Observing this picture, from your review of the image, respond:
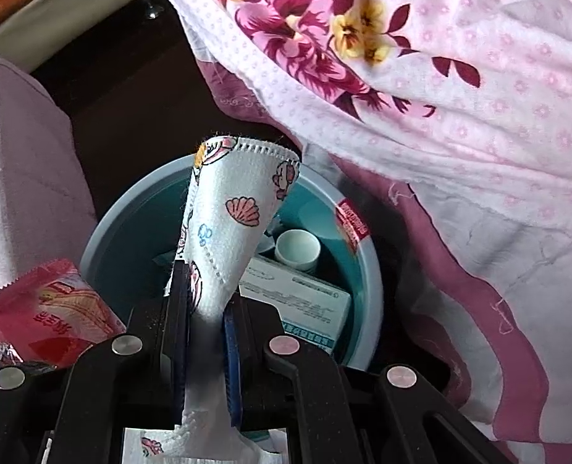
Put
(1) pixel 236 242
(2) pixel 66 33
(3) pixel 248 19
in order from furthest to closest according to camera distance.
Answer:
(2) pixel 66 33 > (3) pixel 248 19 > (1) pixel 236 242

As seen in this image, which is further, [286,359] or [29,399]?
[286,359]

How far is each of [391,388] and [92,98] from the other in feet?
4.00

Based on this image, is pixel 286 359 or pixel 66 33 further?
pixel 66 33

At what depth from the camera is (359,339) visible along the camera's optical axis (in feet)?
0.77

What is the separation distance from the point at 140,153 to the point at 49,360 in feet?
2.92

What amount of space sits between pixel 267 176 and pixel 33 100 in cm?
47.9

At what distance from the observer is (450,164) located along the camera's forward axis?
0.530 ft

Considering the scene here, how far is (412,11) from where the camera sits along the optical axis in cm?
16.3

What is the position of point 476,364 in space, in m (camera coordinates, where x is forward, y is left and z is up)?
(0.300, -0.177, -0.123)

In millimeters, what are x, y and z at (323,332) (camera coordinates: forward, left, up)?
(310, -33, -84)

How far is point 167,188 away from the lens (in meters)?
0.31

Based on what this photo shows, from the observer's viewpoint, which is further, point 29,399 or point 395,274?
point 395,274

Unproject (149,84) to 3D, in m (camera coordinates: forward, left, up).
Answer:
(1.000, 0.392, 0.431)

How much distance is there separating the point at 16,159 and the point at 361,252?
33.1 cm

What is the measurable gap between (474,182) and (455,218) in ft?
0.18

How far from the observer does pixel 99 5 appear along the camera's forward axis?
0.87 meters

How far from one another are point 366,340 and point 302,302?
92 millimetres

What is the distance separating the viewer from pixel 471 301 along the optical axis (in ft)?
0.82

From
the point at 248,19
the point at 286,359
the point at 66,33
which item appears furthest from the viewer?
the point at 66,33

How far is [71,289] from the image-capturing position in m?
0.17

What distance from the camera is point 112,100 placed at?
3.307 feet

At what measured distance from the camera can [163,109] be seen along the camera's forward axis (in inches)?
37.95
